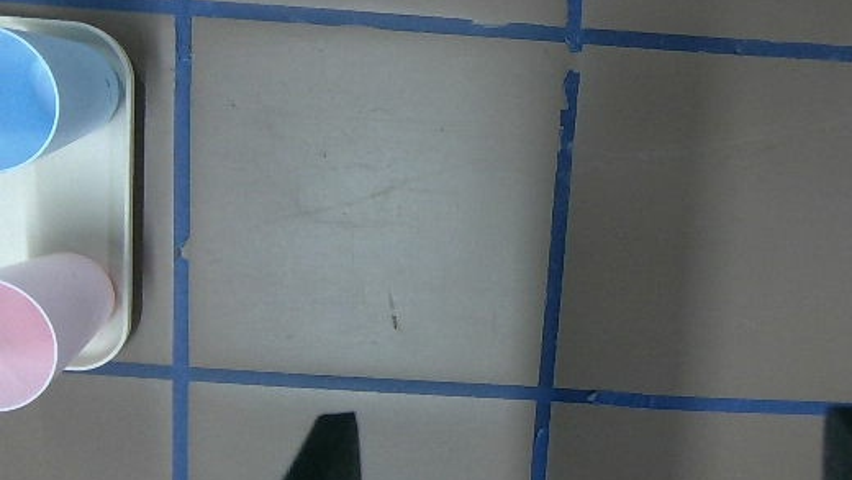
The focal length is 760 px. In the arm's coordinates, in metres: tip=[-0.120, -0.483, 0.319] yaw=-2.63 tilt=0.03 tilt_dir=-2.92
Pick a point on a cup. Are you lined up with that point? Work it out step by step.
Cup: at (56, 297)
Spot straight below the gripper: (536, 179)
Error right in the image ≈ -0.271 m
Error up in the image ≈ -0.051 m
Image right, in the arm's axes = (cos(yaw), sin(yaw)) = (cos(-2.63), sin(-2.63)) = (-0.872, -0.490)
Image up, in the arm's axes = (-sin(yaw), cos(yaw)) = (0.490, -0.872)
Move = error right × image right + error up × image up = -0.271 × (-0.872, -0.490) + (-0.051) × (0.490, -0.872) = (0.211, 0.177) m
Goal = tip + move = (-0.120, -0.483) + (0.211, 0.177) = (0.091, -0.306) m
Distance to move = √(0.211² + 0.177²) = 0.275 m
Lined up (within 0.02 m)? 0.275 ≥ 0.02, so no
